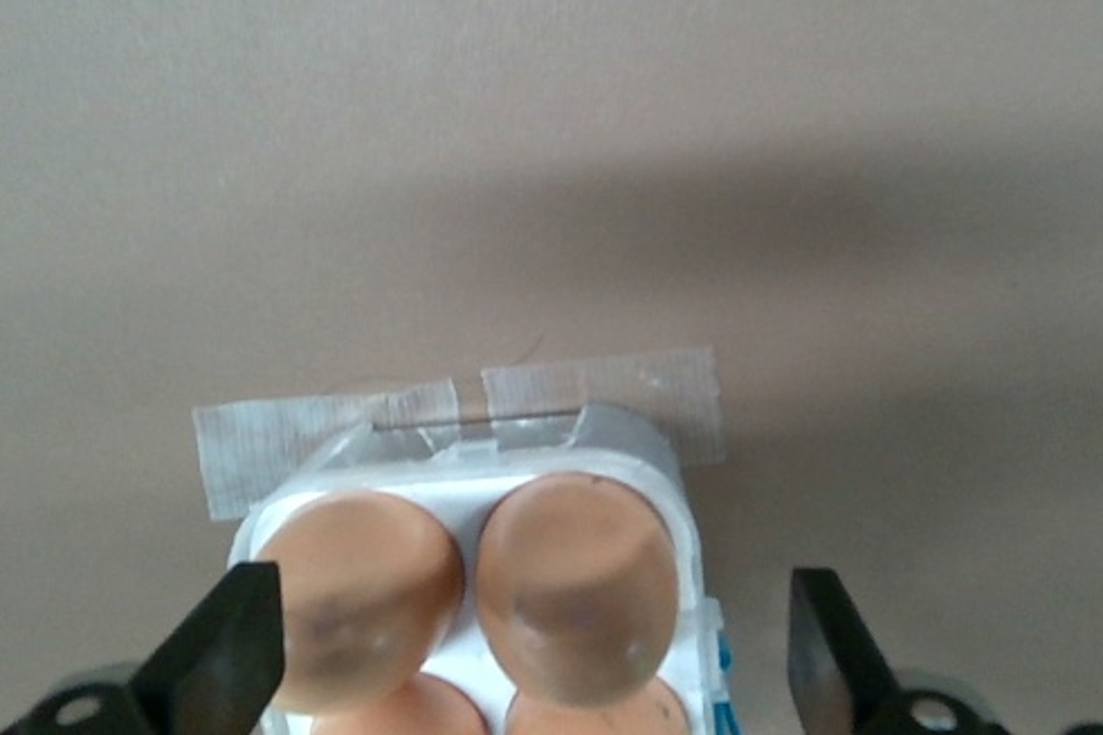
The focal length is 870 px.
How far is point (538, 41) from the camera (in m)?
0.200
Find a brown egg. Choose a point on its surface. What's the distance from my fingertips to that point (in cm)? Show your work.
Where the fingertips would meet: pixel (543, 587), depth ~ 16.4 cm
Brown egg: pixel (374, 576), depth ~ 17.7 cm
Forward = object depth - fingertip depth = 17.7 - 16.4 = 1.3 cm
Right of the fingertips ~ -3.5 cm
Down from the fingertips ~ 0.3 cm
Straight-line distance = sqrt(forward**2 + right**2 + down**2) = sqrt(1.3**2 + (-3.5)**2 + 0.3**2) = 3.7 cm
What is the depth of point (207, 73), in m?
0.204
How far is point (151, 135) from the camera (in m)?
0.207
